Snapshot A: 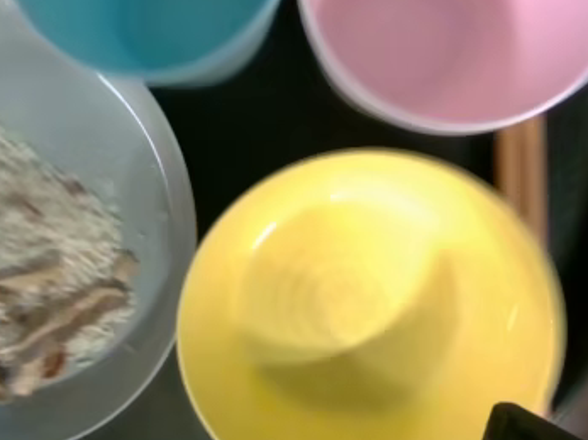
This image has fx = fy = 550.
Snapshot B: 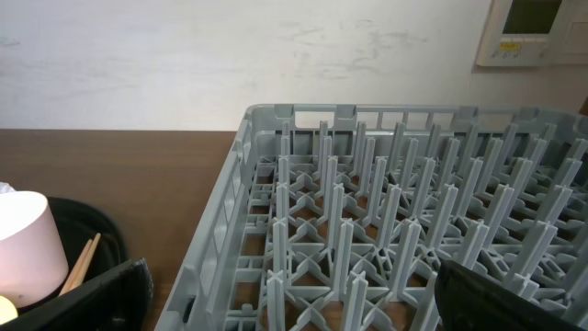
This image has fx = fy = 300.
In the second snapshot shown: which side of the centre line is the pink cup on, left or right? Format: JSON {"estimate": "left"}
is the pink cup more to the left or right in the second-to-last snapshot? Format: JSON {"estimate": "right"}
